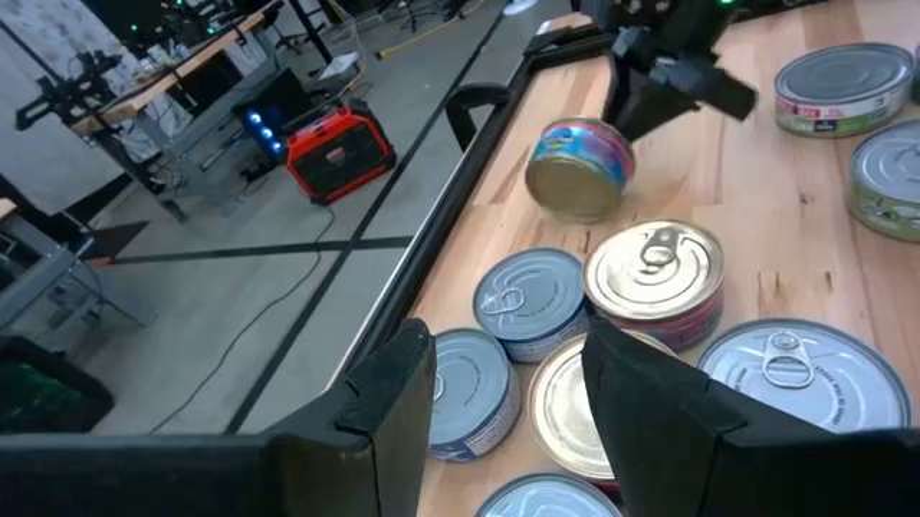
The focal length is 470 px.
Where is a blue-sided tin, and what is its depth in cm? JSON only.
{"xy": [528, 299], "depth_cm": 34.0}
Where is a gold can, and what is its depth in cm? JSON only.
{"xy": [656, 266], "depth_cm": 30.0}
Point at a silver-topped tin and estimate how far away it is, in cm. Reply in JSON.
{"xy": [791, 361], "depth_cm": 23.5}
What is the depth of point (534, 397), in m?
0.268
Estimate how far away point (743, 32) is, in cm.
52.9
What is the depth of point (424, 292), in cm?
43.7
